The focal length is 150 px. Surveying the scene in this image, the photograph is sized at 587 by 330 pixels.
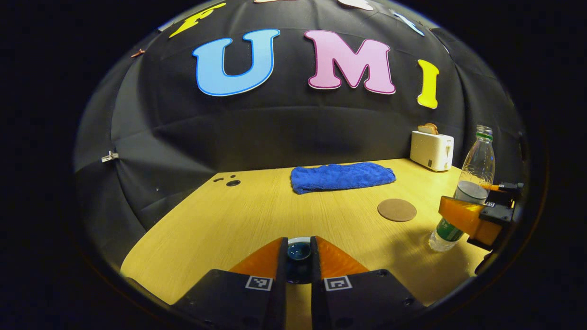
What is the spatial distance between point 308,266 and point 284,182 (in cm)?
40.0

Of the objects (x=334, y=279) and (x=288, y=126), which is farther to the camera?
(x=288, y=126)

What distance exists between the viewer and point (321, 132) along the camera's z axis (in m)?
0.533

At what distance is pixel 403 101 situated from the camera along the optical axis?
1.462 feet

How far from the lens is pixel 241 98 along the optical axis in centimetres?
45.6

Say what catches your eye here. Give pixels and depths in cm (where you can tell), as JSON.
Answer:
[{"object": "folded blue towel", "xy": [342, 177], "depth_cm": 43.8}, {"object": "round coaster", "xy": [396, 210], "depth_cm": 26.6}, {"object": "white toaster", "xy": [432, 150]}, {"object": "wooden bench", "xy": [219, 219], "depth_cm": 30.9}, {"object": "teacup lid", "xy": [298, 251], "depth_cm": 11.5}]

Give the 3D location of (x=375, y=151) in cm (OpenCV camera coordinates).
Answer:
(34.4, -7.0, 57.1)

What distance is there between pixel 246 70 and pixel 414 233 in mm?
670

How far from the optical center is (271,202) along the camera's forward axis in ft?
1.240

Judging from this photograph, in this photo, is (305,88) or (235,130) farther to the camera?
(235,130)

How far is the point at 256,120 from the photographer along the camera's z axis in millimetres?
502

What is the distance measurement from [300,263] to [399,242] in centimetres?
20.3

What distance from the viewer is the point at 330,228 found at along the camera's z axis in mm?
260

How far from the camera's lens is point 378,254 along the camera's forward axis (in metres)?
0.171

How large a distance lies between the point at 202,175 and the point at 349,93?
716 mm

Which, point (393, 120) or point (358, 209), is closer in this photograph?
point (358, 209)

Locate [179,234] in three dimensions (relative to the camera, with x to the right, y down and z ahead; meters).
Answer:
(-0.260, 0.173, 0.235)

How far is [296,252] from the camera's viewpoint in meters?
0.114
